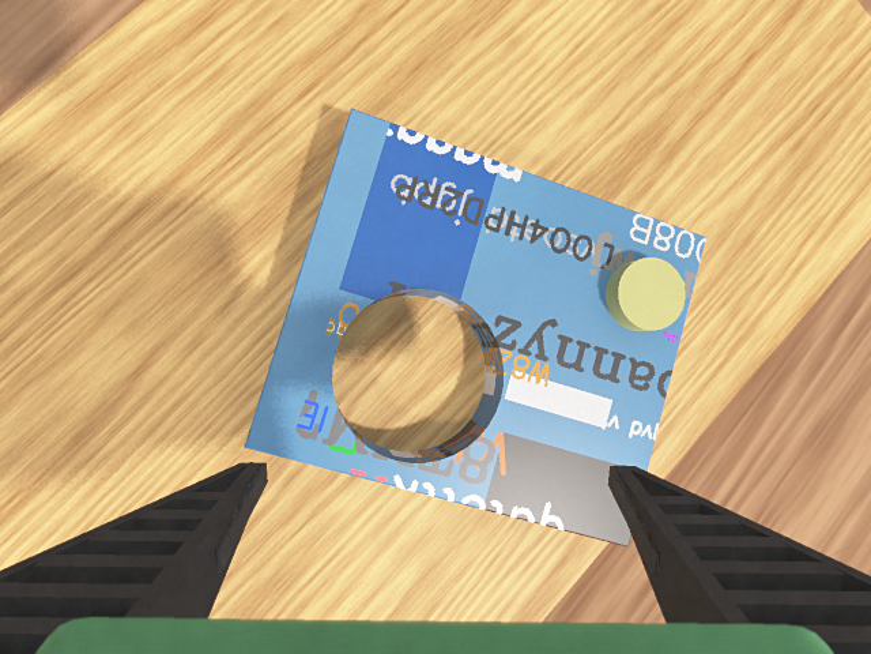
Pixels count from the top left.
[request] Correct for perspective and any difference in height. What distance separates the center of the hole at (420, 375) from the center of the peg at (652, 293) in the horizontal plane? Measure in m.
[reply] 0.067 metres
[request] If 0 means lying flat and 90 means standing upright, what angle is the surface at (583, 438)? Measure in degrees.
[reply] 0 deg
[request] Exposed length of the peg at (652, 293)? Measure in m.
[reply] 0.007 metres
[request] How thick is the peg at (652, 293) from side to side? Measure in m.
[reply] 0.020 metres
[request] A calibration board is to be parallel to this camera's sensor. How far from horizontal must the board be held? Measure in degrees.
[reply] 11 deg
